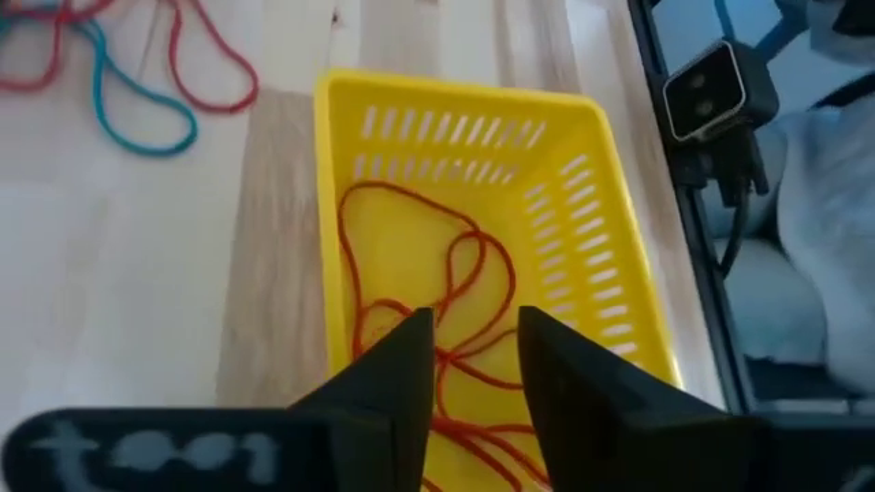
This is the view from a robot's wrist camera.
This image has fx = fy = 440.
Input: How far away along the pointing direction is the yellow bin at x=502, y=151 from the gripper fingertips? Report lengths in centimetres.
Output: approximately 9.4 centimetres
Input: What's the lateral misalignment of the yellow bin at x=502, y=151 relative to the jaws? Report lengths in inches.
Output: right 0.6 inches
